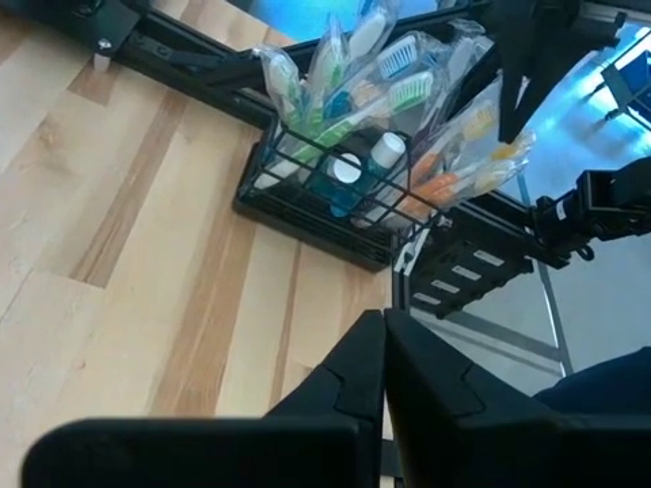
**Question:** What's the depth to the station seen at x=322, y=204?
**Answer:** 38.4 centimeters

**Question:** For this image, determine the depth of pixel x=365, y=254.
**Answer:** 41.2 centimeters

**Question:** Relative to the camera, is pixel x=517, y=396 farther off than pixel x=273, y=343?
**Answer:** no

